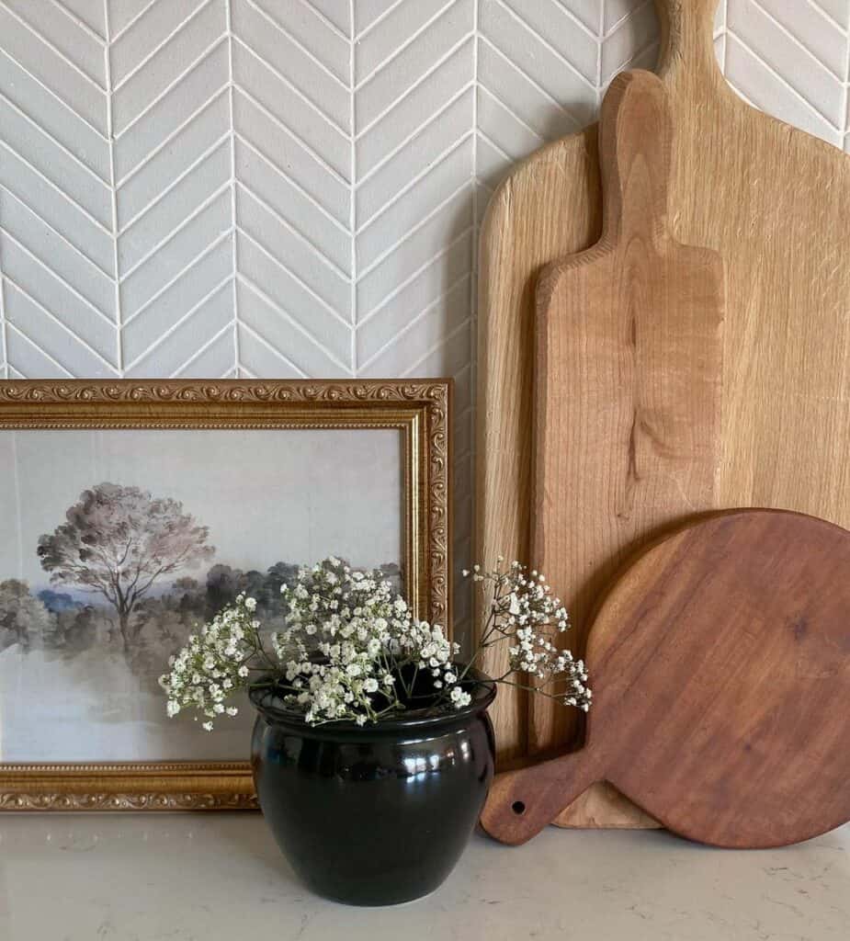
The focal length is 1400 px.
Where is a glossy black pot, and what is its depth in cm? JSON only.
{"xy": [374, 795], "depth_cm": 77.3}
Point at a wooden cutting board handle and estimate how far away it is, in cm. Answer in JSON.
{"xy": [635, 158], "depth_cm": 84.6}
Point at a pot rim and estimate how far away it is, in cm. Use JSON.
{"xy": [391, 723], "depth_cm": 77.1}
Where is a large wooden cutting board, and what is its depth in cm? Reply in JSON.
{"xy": [625, 363], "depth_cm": 86.0}
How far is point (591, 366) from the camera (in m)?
0.86
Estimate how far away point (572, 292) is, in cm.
85.2
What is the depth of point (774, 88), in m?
0.87
